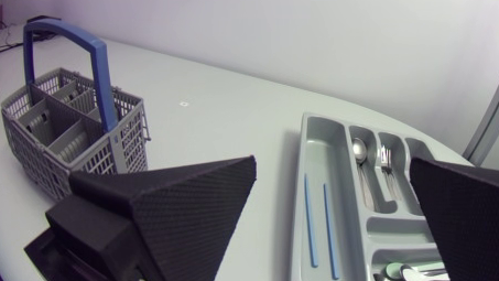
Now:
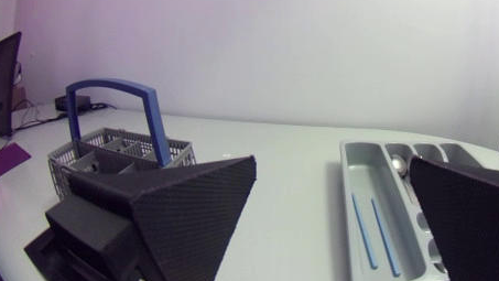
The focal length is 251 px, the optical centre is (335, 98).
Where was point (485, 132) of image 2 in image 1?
[452, 129]
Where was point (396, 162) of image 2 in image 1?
[356, 146]
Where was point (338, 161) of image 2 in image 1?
[297, 132]
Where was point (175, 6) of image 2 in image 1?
out of view
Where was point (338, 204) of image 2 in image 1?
[289, 183]
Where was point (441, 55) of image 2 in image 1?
[428, 42]
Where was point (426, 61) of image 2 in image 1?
[412, 43]
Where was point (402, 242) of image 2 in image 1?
[347, 242]
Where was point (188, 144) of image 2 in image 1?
[140, 101]
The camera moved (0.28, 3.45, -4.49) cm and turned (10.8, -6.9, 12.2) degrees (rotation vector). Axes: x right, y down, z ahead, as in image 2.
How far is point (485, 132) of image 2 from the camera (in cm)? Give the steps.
In image 1: (452, 129)
Lens distortion: too large to triangulate
Depth by eye ≈ 83.8 cm
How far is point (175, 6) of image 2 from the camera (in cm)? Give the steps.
In image 1: out of view, so can't triangulate
Depth by eye ≈ 71.6 cm
